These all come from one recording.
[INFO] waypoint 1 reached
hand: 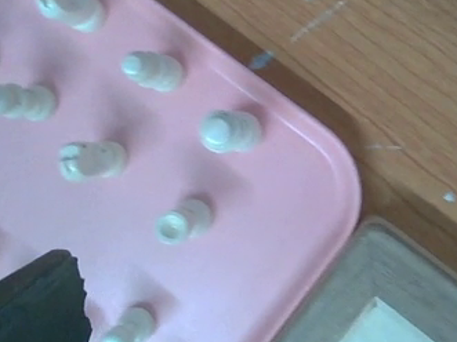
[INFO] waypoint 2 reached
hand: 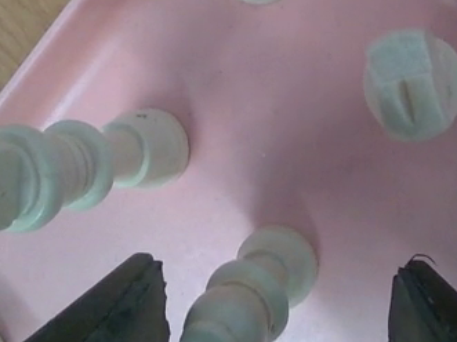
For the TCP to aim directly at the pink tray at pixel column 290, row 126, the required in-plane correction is 0.1 centimeters right and 1.7 centimeters up.
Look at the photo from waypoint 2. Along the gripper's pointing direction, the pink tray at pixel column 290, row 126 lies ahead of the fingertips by 2.9 centimeters.
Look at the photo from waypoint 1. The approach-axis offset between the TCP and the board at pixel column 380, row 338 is 7.5 centimeters.
